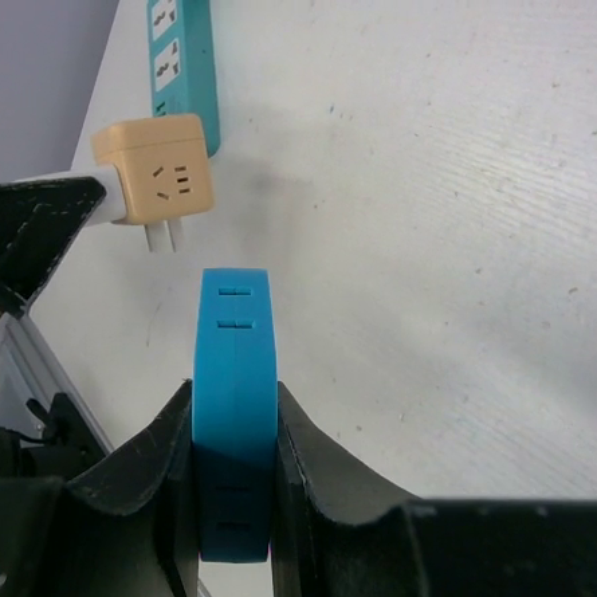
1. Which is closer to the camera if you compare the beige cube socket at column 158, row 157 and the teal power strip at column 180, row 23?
the beige cube socket
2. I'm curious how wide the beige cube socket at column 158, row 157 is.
5.3 centimetres
